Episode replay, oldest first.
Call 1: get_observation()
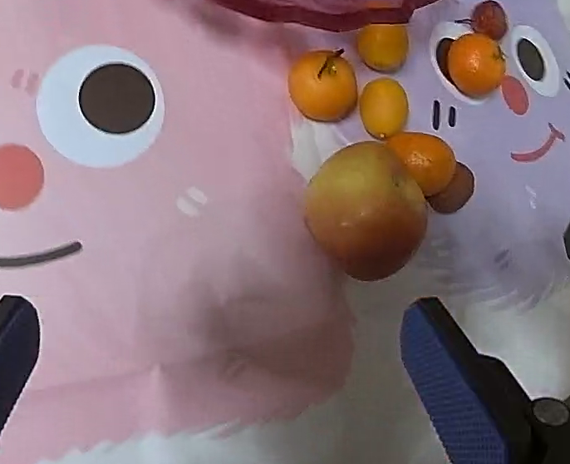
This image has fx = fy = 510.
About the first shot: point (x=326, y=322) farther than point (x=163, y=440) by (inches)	1.7
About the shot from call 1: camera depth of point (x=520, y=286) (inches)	13.9
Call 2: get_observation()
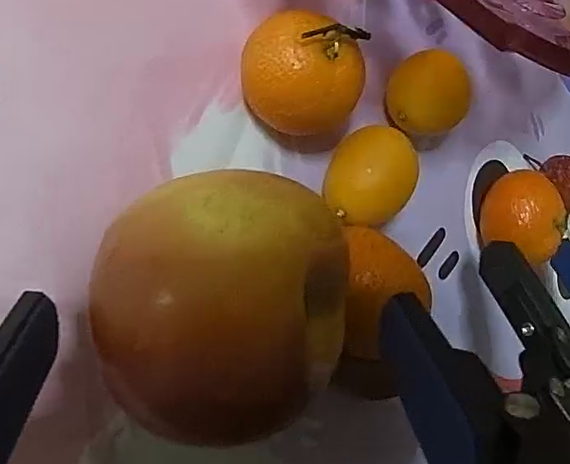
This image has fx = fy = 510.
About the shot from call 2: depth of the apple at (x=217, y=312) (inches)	3.8
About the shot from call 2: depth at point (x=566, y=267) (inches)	8.9
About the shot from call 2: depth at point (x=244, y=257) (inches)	4.0
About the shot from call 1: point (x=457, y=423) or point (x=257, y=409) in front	point (x=457, y=423)
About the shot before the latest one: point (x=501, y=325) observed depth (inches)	13.5
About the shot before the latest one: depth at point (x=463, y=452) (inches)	3.4
